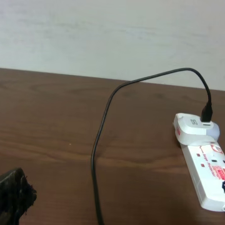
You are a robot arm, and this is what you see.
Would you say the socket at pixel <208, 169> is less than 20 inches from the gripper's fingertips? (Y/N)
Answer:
Y
